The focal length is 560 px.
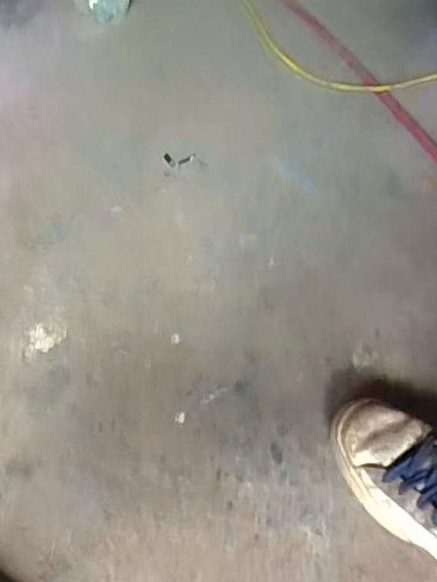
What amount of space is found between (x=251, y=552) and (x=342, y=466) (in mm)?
117

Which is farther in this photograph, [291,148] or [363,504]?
[291,148]

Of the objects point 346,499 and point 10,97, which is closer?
point 346,499

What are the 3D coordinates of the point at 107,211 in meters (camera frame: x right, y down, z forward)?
(-0.151, -0.108, 0.733)

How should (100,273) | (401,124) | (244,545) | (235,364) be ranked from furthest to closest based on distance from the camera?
(401,124) → (100,273) → (235,364) → (244,545)

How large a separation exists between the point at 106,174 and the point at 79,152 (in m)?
0.06

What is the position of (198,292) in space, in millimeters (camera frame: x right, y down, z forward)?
(-25, 1, 663)

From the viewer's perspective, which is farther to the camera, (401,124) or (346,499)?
(401,124)

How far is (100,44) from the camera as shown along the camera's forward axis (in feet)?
2.91

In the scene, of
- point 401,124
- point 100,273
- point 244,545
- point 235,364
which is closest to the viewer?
point 244,545

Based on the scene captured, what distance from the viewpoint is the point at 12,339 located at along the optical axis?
63.3 cm

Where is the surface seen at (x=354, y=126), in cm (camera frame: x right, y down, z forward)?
(18.5, -22.7, 77.3)

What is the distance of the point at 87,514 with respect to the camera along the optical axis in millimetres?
540

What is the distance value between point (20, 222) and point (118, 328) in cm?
21.6

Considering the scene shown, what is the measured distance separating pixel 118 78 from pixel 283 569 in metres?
0.71

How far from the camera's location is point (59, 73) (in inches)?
33.19

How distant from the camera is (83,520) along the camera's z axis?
53.7cm

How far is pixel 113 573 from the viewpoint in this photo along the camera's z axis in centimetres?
51.7

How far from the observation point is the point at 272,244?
0.70 m

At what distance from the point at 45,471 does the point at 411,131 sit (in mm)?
626

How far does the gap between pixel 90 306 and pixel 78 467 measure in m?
0.19

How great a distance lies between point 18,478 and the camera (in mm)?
552

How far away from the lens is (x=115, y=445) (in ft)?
1.89
